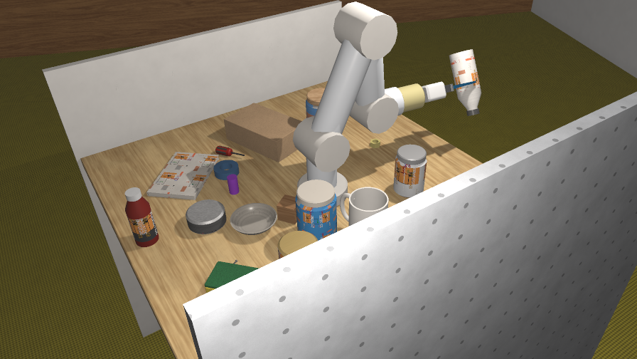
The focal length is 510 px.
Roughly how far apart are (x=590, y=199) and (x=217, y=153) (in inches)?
35.99

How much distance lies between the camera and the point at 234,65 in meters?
1.483

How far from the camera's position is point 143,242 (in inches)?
41.90

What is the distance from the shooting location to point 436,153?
4.346ft

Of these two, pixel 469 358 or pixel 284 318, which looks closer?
pixel 284 318

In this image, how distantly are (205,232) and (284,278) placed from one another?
693 millimetres

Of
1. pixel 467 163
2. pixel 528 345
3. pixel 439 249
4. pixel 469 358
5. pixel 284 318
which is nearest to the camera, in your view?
pixel 284 318

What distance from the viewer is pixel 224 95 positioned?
1.512 meters

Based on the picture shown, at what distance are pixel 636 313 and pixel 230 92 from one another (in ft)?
5.333

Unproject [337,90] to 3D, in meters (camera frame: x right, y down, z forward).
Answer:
(0.039, -0.181, 1.038)

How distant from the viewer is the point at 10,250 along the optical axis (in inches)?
86.58

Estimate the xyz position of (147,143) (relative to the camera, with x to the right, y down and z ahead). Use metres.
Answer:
(-0.476, -0.100, 1.410)

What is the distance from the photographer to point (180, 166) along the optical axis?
1.293 metres

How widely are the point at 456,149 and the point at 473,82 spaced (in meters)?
0.190

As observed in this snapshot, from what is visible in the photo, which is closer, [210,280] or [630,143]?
[630,143]

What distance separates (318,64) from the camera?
1648 millimetres

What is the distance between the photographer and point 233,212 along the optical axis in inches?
44.08

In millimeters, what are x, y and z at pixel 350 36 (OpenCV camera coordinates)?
(62, -280, 996)

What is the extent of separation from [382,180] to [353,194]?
0.740ft

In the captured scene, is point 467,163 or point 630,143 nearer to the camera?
point 630,143

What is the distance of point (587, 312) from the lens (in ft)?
3.274

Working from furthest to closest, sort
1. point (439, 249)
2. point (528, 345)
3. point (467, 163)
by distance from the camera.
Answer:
point (467, 163), point (528, 345), point (439, 249)

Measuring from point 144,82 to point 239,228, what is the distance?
0.535 metres
